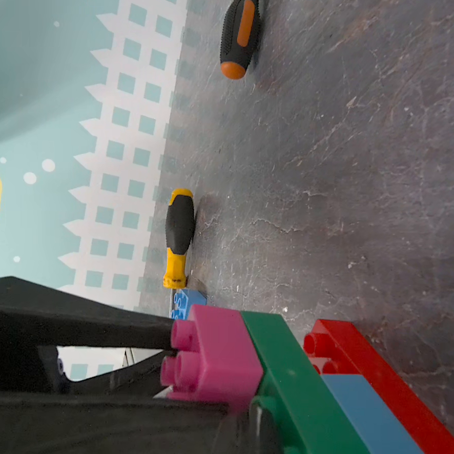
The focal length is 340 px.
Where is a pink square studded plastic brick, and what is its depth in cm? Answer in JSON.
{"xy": [215, 372], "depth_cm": 10.0}
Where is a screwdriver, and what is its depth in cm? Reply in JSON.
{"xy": [242, 20], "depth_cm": 28.9}
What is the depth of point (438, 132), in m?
0.128
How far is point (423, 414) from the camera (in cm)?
11.2
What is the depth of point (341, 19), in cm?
19.2
